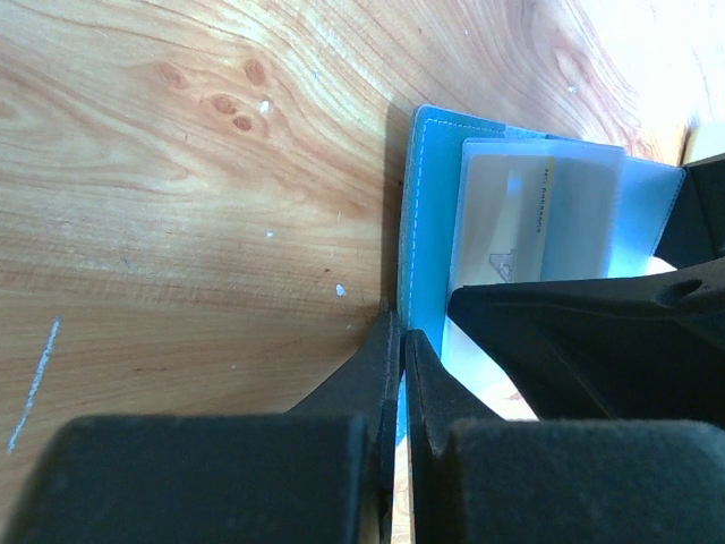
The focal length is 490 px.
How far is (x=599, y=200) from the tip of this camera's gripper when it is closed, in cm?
8.4

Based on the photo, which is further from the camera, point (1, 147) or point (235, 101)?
point (235, 101)

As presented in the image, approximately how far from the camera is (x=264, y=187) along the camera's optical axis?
11.4 centimetres

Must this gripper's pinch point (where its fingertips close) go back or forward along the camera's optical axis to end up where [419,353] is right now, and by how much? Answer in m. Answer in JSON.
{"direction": "back", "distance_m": 0.031}

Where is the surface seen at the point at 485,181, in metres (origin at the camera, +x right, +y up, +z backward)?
(0.041, 0.030, -0.161)

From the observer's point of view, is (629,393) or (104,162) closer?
(104,162)

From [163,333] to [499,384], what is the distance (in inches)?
6.19

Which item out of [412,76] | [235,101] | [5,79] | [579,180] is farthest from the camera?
[579,180]

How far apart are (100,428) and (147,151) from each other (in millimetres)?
72

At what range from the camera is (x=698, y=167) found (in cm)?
17.0

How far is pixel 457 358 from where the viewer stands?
0.579ft

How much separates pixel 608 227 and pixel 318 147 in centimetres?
10.4

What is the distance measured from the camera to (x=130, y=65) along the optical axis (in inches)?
3.57

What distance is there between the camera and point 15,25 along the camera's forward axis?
0.258 ft

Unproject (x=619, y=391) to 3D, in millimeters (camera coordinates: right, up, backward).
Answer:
(65, -30, -117)

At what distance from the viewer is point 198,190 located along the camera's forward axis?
0.339 ft

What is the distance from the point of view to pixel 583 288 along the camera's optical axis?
117 mm

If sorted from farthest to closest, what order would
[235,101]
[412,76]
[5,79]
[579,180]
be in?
[579,180] > [412,76] > [235,101] > [5,79]

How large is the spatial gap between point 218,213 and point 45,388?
0.145ft

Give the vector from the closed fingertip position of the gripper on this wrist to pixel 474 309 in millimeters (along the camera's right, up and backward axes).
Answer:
(21, 8, 0)

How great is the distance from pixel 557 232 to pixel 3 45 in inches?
6.45

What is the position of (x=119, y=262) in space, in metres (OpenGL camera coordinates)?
(-0.045, 0.002, -0.094)

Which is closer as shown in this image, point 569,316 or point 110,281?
point 110,281

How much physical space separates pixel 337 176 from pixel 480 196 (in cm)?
5.6

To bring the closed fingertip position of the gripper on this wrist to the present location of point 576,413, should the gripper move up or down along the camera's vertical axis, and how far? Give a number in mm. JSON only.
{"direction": "down", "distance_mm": 20}

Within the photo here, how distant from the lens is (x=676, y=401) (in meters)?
0.107

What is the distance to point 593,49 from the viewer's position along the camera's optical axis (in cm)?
24.0
